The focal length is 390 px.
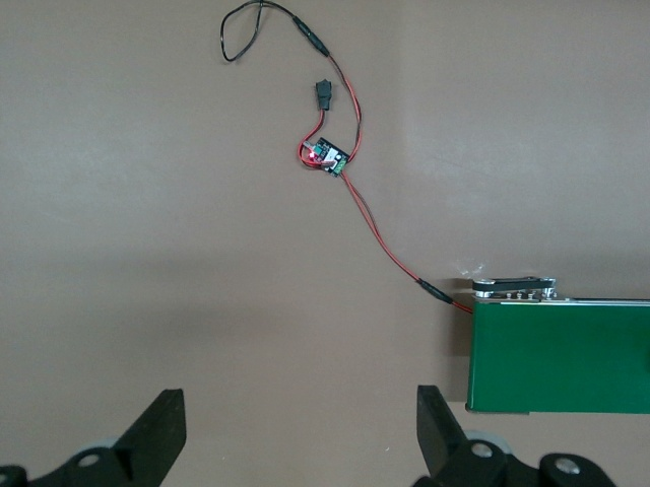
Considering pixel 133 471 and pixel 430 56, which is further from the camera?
pixel 430 56

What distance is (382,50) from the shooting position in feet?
1.755

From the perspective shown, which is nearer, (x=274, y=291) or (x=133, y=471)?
(x=133, y=471)

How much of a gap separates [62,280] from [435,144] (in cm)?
57.2

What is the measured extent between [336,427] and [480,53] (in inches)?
22.81

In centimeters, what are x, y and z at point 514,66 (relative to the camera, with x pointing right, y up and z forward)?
(25.7, 25.1, 53.8)

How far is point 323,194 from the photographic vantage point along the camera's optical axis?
557 millimetres

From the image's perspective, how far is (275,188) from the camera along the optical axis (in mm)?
556

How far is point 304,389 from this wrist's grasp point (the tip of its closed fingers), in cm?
45.2

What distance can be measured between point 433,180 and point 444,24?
21.0 centimetres

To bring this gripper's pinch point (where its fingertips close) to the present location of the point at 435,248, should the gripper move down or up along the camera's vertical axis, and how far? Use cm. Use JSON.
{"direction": "up", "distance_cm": 6.2}

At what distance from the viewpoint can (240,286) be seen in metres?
0.572

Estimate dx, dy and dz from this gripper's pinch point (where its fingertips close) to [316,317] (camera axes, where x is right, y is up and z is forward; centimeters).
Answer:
(-0.7, -3.9, 41.3)

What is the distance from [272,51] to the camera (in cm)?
53.5

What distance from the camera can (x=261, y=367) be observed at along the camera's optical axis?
1.922 ft

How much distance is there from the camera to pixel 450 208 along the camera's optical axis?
56.0 centimetres

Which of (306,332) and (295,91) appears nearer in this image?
(295,91)

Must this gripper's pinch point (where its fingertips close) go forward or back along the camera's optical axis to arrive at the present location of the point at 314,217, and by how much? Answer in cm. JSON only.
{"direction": "forward", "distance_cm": 39.7}

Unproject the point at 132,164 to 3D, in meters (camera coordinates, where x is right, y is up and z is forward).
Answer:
(-0.276, 0.117, 0.552)

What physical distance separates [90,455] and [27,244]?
1.950 ft

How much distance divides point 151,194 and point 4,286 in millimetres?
260

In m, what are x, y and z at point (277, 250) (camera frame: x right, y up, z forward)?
(-0.072, -0.003, 0.566)

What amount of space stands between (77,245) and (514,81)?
25.99 inches

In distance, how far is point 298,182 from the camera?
0.555 m

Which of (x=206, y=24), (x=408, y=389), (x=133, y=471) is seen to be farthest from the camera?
(x=408, y=389)

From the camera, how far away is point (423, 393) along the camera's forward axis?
0.140 m

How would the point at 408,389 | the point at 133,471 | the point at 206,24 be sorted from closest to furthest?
the point at 133,471, the point at 206,24, the point at 408,389
